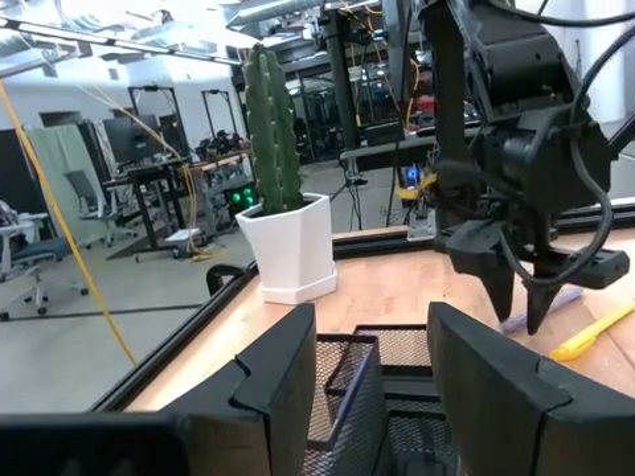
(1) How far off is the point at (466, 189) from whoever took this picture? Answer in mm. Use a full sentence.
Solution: The camera is separated from the point at (466, 189) by 729 millimeters.
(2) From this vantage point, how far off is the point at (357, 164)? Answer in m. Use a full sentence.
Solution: The point at (357, 164) lies at roughly 1.273 meters from the camera.
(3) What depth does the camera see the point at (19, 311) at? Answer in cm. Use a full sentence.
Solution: Measured from the camera, the point at (19, 311) is 359.4 centimeters away.
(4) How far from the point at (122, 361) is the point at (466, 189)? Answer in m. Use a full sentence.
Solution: Between the point at (466, 189) and the point at (122, 361), the distance is 2.233 meters.
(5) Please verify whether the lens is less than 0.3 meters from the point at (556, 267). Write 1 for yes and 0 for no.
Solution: 0
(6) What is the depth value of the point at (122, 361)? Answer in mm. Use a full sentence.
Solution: Relative to the camera, the point at (122, 361) sits at a depth of 2358 millimeters.
